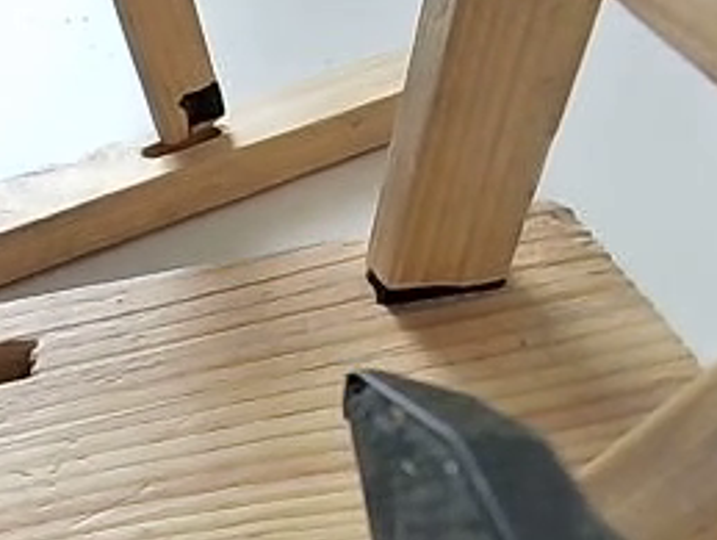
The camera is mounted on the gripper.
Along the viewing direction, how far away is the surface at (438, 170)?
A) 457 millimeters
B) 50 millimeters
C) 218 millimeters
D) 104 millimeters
C)
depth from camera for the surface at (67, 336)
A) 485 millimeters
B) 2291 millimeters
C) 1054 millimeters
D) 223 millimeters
D)
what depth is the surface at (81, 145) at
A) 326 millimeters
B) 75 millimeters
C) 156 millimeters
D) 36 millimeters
A)
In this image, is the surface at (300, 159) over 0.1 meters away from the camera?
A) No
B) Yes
B)
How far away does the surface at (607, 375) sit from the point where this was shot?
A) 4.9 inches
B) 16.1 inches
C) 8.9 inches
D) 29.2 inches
C)
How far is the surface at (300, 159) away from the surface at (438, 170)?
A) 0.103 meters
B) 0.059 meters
A)
